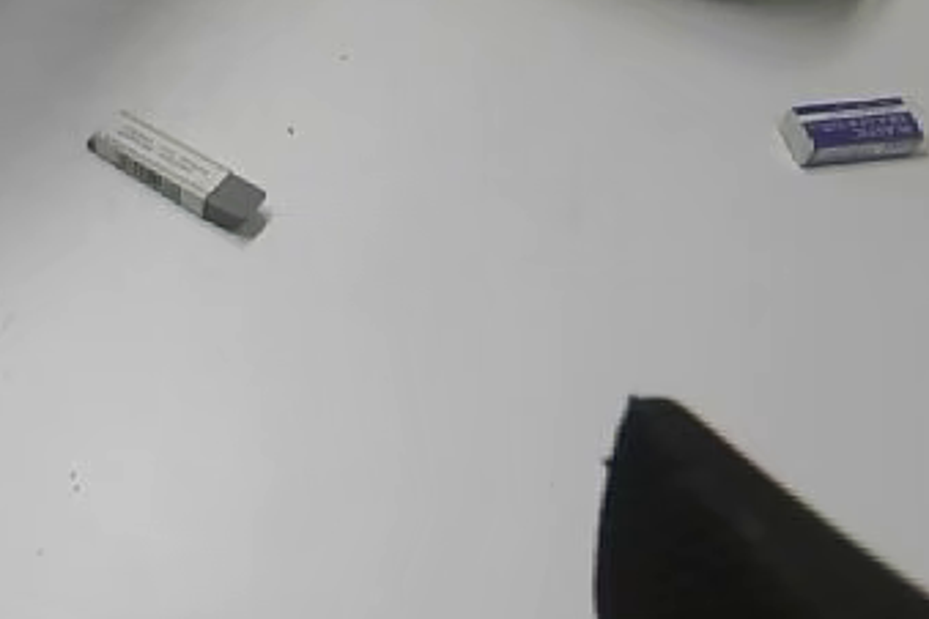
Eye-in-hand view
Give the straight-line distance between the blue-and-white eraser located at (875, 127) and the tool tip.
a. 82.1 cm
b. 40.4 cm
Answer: b.
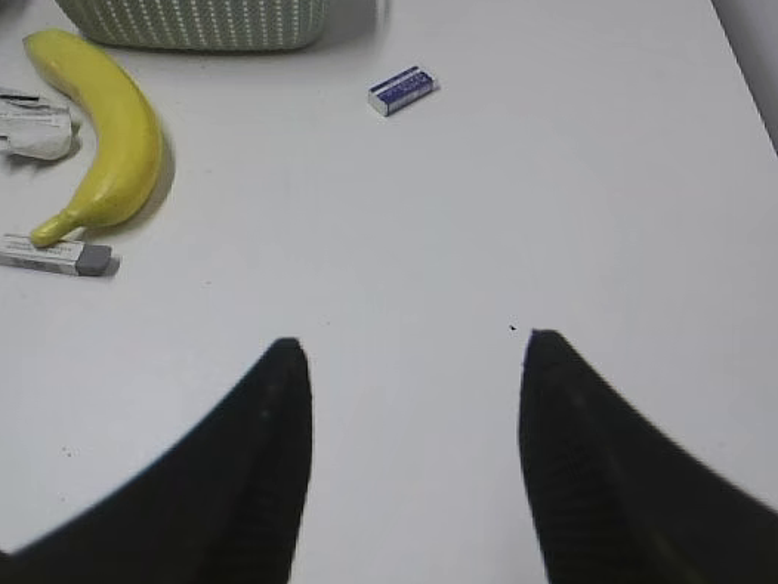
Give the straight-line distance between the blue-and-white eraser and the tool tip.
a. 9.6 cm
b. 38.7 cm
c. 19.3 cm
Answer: b.
